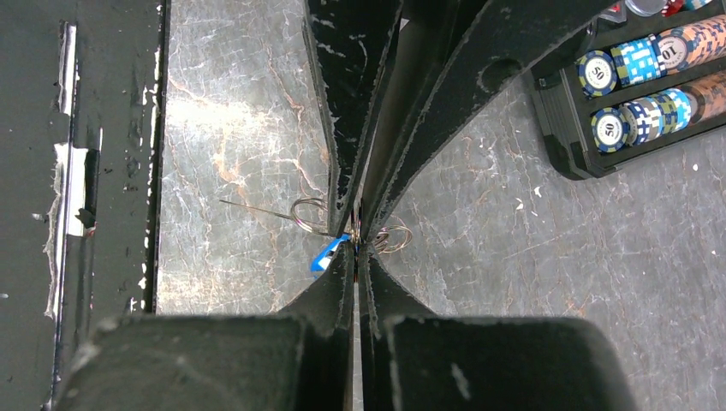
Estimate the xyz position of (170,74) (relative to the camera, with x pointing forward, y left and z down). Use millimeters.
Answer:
(306, 159, -111)

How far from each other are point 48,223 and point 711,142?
2.158 feet

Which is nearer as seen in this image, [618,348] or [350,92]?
[350,92]

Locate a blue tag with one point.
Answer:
(329, 253)

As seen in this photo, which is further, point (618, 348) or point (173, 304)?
point (618, 348)

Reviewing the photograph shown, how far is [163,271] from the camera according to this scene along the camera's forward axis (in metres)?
0.302

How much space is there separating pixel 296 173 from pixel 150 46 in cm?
15.8

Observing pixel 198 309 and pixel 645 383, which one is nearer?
pixel 198 309

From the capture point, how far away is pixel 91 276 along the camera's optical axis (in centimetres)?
29.0

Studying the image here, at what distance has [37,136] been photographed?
11.14 inches

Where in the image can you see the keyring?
(395, 237)

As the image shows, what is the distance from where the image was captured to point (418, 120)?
0.090m

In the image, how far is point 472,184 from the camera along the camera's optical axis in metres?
0.357

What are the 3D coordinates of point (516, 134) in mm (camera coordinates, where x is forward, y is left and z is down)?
(367, -155, -72)

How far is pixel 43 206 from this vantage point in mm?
283

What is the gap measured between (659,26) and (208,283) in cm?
46.4

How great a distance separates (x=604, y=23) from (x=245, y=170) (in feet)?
1.124

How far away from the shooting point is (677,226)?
40.4 centimetres

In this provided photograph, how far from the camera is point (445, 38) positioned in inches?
2.91
